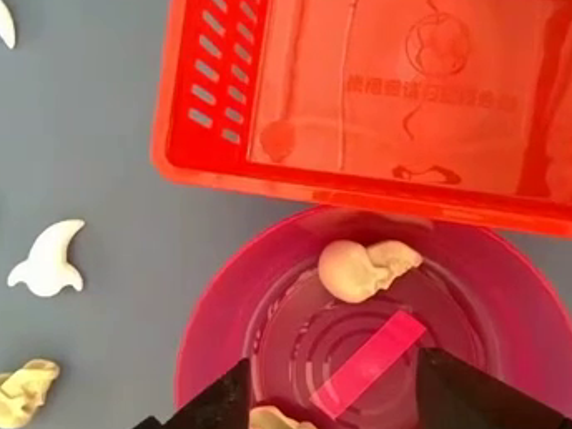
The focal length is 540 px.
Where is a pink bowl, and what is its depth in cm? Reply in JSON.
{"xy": [532, 331], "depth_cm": 16.3}
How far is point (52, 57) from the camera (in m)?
0.207
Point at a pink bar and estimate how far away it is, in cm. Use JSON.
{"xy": [366, 361], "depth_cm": 19.7}
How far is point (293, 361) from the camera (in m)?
0.201
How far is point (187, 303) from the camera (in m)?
0.207
